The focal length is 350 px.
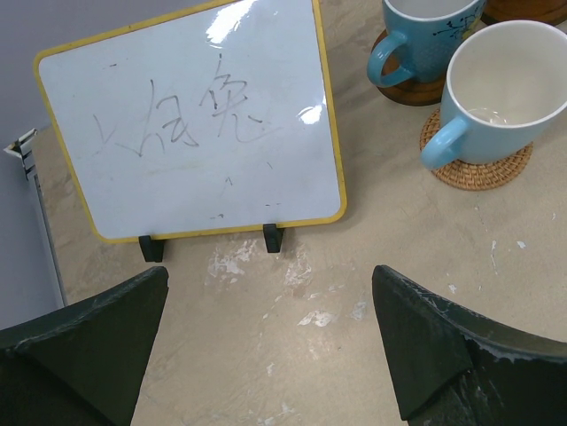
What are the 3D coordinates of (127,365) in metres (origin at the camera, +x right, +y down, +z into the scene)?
(-0.051, 0.047, 0.109)

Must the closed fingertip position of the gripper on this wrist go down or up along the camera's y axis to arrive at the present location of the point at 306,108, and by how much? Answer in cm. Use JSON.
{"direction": "up", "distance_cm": 12.1}

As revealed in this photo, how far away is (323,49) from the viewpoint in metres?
0.290

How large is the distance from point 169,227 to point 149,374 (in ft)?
0.550

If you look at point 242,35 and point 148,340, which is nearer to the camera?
point 148,340

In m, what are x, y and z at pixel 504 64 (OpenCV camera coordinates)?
(0.173, -0.121, 0.272)

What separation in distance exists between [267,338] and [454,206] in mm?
228

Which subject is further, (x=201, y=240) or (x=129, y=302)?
(x=201, y=240)

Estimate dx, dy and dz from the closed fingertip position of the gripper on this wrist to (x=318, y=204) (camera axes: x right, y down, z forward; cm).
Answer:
(3.8, -3.6, 18.6)

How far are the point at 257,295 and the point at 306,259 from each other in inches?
2.58

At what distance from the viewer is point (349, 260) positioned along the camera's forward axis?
1.145 feet

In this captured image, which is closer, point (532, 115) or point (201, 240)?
point (532, 115)

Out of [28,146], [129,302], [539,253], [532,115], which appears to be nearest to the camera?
[129,302]

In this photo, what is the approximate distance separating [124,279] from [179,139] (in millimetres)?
197

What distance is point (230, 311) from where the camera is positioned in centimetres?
37.3

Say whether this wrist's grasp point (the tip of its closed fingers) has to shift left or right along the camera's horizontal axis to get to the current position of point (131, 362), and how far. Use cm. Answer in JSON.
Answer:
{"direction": "left", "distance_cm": 4.3}

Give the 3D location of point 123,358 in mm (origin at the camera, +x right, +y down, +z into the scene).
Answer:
(-51, 44, 107)

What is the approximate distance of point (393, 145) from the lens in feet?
1.194

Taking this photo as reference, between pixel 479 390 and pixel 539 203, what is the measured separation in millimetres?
312

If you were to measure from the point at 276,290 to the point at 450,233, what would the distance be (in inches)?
7.14

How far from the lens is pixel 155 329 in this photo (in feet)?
0.437

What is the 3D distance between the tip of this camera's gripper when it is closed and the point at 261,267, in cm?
22.8

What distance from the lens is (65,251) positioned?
0.464 meters

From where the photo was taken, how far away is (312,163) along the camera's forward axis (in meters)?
0.323

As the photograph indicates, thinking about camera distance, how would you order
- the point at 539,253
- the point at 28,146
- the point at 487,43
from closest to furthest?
the point at 487,43 → the point at 539,253 → the point at 28,146

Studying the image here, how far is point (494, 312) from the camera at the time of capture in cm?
30.2

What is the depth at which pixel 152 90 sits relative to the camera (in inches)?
13.08
